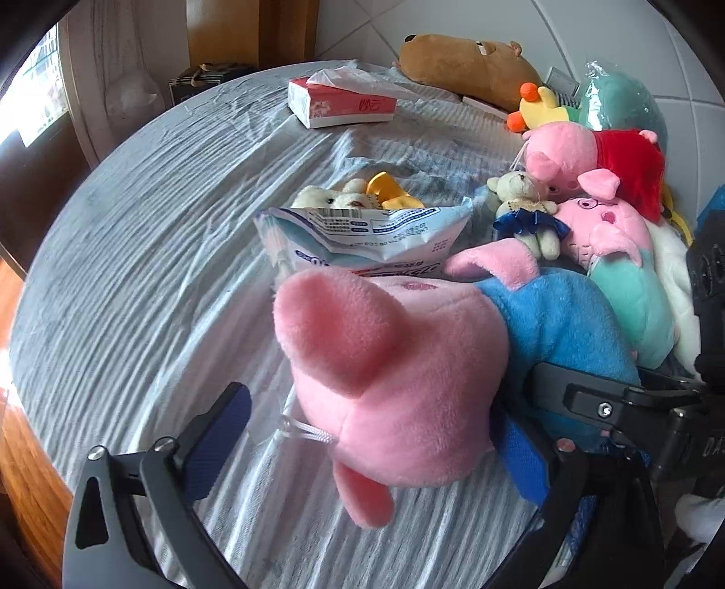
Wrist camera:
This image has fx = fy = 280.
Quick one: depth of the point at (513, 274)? That's 10 centimetres.
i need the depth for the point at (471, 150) Roughly 30 centimetres from the viewpoint.
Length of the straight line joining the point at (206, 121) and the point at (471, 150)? ~36 centimetres
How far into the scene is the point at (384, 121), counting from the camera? The depth is 30 centimetres.
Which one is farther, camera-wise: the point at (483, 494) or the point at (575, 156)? It's the point at (575, 156).
